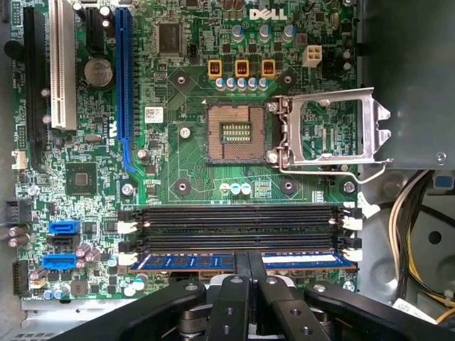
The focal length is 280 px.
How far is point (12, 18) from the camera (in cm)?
19.7
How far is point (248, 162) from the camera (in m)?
0.197
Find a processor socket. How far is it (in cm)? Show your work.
Pixel: (238, 132)
Opposite edges: (236, 105), (236, 163)
Span in the image = 163 - 105 = 58 px
Actual span ≈ 4.1 cm
Depth = focal length × actual span / span in the image = 280 × 4.1 / 58 = 19.8 cm
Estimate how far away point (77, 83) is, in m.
0.198
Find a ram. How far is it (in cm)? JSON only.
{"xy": [188, 261], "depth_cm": 18.2}
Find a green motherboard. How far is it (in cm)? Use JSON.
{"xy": [178, 163], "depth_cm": 20.0}
